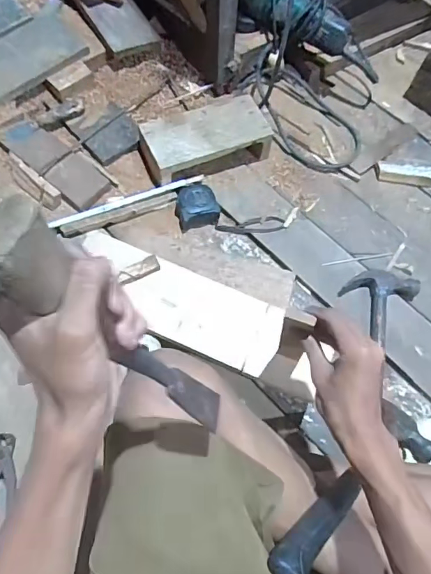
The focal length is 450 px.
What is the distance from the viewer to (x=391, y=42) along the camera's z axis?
101.2 cm

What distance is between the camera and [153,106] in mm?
883

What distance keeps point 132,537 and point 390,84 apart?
978 mm

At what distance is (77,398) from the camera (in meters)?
0.26

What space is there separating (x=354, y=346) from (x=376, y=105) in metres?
0.72

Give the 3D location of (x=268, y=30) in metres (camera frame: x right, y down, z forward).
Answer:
(0.102, -0.497, 0.874)

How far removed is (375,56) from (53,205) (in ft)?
2.55

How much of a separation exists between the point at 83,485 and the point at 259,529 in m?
0.23

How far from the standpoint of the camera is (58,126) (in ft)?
2.70

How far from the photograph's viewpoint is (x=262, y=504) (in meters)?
0.46

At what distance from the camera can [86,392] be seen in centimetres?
25.6

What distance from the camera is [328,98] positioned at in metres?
0.92

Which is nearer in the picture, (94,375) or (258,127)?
(94,375)

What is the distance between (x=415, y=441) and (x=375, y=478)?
256 millimetres

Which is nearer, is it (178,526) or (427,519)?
(427,519)

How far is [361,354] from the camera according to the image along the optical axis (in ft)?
1.35

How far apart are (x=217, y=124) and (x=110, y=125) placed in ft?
0.64

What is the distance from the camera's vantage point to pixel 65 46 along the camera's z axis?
85.0 cm

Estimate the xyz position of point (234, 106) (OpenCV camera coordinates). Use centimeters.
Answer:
(3.5, -33.2, 83.0)

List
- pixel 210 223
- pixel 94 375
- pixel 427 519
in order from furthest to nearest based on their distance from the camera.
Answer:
1. pixel 210 223
2. pixel 427 519
3. pixel 94 375

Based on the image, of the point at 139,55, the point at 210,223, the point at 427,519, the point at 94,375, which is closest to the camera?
the point at 94,375

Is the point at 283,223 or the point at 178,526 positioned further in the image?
the point at 283,223

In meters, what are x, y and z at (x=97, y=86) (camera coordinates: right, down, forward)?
(-0.222, -0.378, 0.853)
